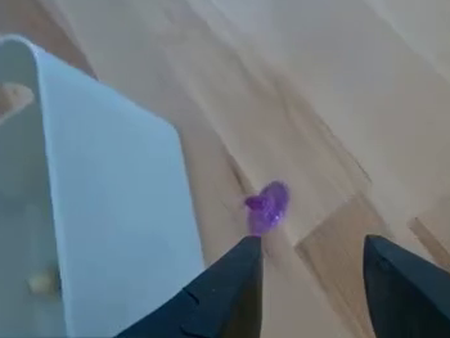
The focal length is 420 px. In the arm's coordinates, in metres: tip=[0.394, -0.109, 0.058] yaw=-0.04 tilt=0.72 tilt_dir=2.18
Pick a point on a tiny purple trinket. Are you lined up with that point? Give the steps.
Tiny purple trinket: at (266, 204)
Going straight down, the gripper lands at: (380, 256)
Gap right in the image ≈ -0.050 m
Gap up in the image ≈ 0.024 m
Image right, in the arm's axes = (cos(yaw), sin(yaw)) = (cos(-0.04), sin(-0.04)) = (0.999, -0.040)
Image up, in the arm's axes = (-sin(yaw), cos(yaw)) = (0.040, 0.999)
Move = gap right × image right + gap up × image up = -0.050 × (0.999, -0.040) + 0.024 × (0.040, 0.999) = (-0.049, 0.026) m
Target = tip + move = (0.394, -0.109) + (-0.049, 0.026) = (0.345, -0.083) m
Length of the move = √((-0.049)² + 0.026²) = 0.055 m
Lined up (within 0.02 m)? 0.055 ≥ 0.02, so no
